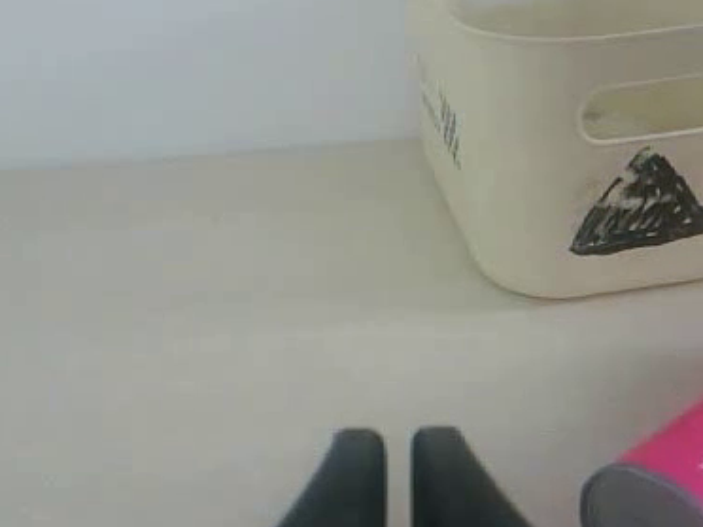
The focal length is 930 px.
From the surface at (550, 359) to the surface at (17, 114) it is 42.3 centimeters.
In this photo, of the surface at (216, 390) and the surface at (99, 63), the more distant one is the surface at (99, 63).
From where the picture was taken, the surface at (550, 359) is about 43.9 centimeters away.
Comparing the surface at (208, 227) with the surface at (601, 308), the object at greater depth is the surface at (208, 227).
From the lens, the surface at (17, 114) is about 66.4 centimeters away.
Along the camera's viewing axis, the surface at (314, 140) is 68.4 centimeters out.
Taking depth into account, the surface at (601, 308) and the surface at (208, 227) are 24.9 centimeters apart.
